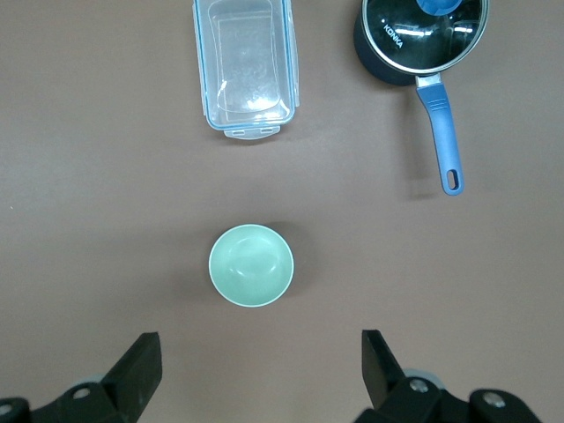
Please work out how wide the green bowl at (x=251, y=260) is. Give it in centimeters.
~13.3 centimeters
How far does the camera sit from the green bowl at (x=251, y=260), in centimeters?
~58.1 centimeters
